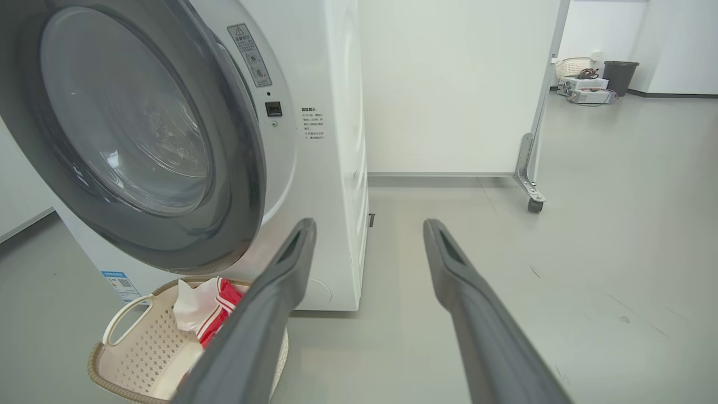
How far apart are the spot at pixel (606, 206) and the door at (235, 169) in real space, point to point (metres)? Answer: Close to 1.176 m.
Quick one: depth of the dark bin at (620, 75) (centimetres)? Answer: The camera is 233.8 cm from the dark bin at (620, 75).
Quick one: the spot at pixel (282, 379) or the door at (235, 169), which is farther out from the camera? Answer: the spot at pixel (282, 379)
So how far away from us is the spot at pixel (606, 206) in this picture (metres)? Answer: About 0.924 m from the camera.
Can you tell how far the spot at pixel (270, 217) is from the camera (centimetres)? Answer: Somewhere near 47.0 cm.
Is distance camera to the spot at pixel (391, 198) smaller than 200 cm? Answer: yes
